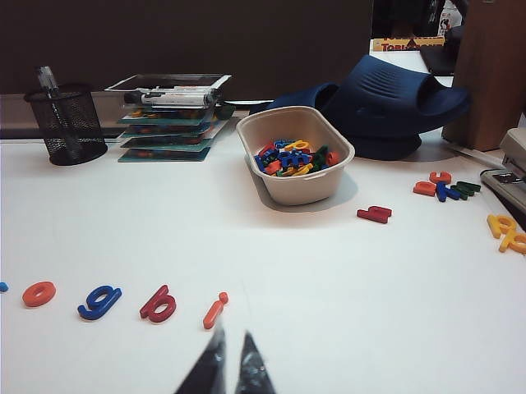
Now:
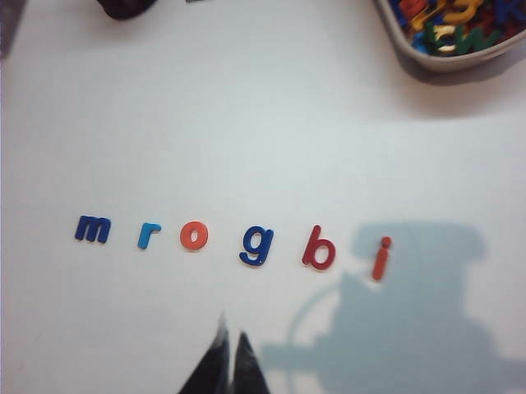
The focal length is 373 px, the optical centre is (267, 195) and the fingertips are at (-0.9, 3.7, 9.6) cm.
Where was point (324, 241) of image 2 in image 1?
[167, 297]
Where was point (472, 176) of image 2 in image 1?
[300, 261]
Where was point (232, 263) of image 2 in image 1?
[68, 317]
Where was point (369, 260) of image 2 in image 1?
[204, 312]
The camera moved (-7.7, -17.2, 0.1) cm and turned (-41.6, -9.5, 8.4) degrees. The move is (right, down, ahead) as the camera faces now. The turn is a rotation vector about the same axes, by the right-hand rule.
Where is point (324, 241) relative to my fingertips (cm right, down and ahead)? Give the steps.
Same point in image 1: (167, 297)
Lens distortion: small
Without the rotation = (167, 297) rotated by (41.6, 9.5, -8.4) degrees = (224, 22)
Disparity in y = 22 - 241 = -219 px
Pixels from centre = 22 - 195 = -173 px
Depth = (focal length * move down - pixels from centre * move ahead) / disparity = (373 * (-17.2) - (-173) * 0.1) / (-219) = (-6415.6 - (-17.3)) / (-219) = -6398.3 / (-219) = 29.2 cm
Right of the camera = (x - centre x) * depth / focal length = (324 - 267) * 29.2 / 373 = 4.5 cm
Down from the camera = (y - centre y) * depth / focal length = (241 - 195) * 29.2 / 373 = 3.6 cm
From the fingertips = (right, down, depth) - fingertips = (4.5, 3.6, 29.2) - (-0.9, 3.7, 9.6) = (5.4, -0.1, 19.6) cm
Between the fingers? no
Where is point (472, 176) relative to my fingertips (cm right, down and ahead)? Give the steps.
Same point in image 1: (300, 261)
Lens distortion: small
Without the rotation = (300, 261) rotated by (41.6, 9.5, -8.4) degrees = (365, -50)
Disparity in y = -50 - 176 = -226 px
Pixels from centre = -50 - 195 = -245 px
Depth = (focal length * move down - pixels from centre * move ahead) / disparity = (373 * (-17.2) - (-245) * 0.1) / (-226) = (-6415.6 - (-24.5)) / (-226) = -6391.1 / (-226) = 28.3 cm
Right of the camera: about 15.4 cm
Down from the camera: about -1.4 cm
From the fingertips = (right, down, depth) - fingertips = (15.4, -1.4, 28.3) - (-0.9, 3.7, 9.6) = (16.3, -5.1, 18.7) cm
Between the fingers? no
